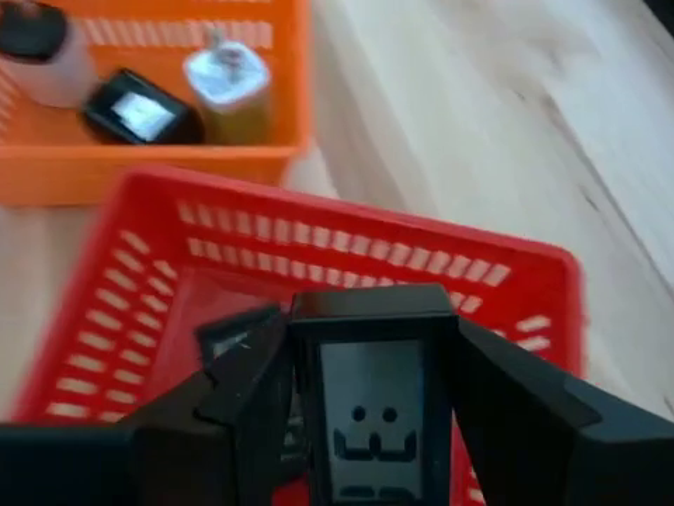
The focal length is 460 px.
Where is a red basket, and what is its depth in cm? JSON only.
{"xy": [299, 267], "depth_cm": 18.2}
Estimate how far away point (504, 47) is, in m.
0.255
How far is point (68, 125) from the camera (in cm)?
21.8
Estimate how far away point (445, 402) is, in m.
0.096
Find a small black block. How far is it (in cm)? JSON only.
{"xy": [371, 387], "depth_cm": 9.5}
